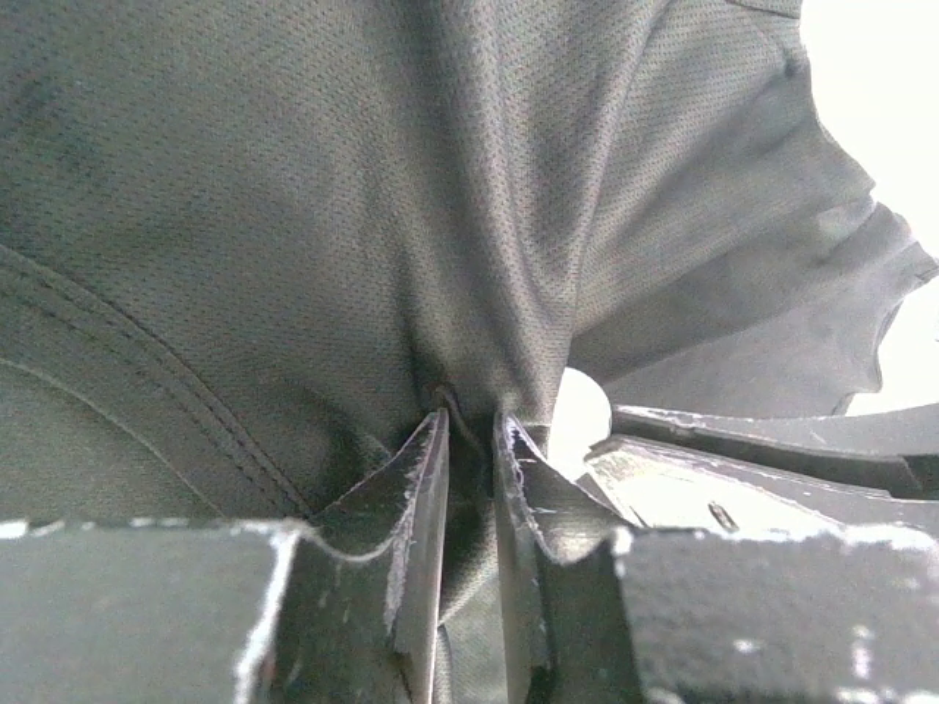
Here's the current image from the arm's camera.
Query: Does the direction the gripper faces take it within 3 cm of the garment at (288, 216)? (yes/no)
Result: No.
